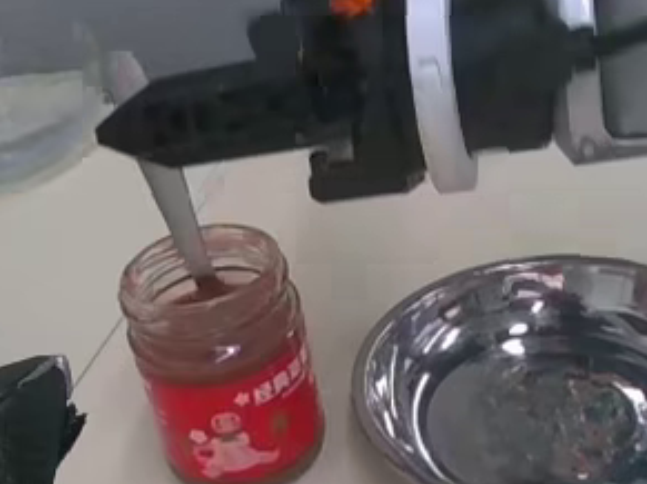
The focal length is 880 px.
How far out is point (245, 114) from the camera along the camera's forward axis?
24.5cm

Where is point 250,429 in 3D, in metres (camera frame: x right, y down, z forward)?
(-0.024, 0.062, 0.282)

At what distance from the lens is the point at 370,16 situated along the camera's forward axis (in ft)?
0.741

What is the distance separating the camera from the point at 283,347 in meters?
0.279

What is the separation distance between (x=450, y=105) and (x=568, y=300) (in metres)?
0.151

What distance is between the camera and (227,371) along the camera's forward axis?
27.1 centimetres

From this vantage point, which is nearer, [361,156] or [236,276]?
[361,156]

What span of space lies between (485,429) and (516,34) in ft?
0.485

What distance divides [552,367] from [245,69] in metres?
0.161

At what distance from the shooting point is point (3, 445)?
0.258ft

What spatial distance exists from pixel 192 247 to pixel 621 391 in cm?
15.8

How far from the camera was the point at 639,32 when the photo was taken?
0.658 ft

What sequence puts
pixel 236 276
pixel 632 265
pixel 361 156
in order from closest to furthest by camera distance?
pixel 361 156
pixel 236 276
pixel 632 265

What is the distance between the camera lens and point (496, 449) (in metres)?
0.294

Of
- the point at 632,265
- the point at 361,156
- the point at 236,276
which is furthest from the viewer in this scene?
the point at 632,265

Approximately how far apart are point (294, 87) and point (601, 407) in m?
0.159

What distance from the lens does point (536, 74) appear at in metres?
0.211

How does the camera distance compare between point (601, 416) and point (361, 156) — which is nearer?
point (361, 156)

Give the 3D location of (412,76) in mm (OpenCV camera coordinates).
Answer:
(21, -39, 213)

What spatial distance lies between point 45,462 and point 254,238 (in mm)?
201

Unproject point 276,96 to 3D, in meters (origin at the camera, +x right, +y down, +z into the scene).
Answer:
(-0.013, -0.039, 0.240)

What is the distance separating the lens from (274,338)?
27.5 centimetres
